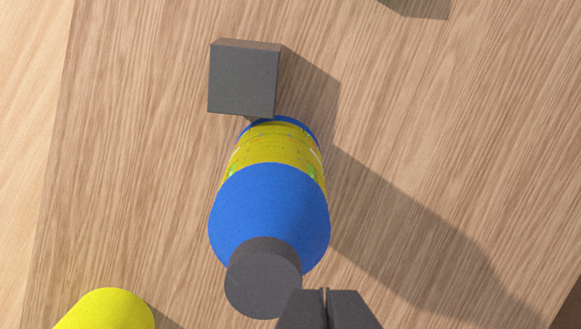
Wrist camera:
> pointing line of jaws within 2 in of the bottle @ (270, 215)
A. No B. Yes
B
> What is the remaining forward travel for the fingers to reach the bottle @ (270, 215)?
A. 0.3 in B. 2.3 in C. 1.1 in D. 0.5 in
B
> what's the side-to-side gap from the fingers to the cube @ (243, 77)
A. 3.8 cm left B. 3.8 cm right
A
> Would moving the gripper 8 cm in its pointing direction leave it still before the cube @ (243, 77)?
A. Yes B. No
A
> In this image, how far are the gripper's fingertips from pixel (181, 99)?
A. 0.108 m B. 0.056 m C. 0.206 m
C
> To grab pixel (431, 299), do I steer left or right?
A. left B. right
B
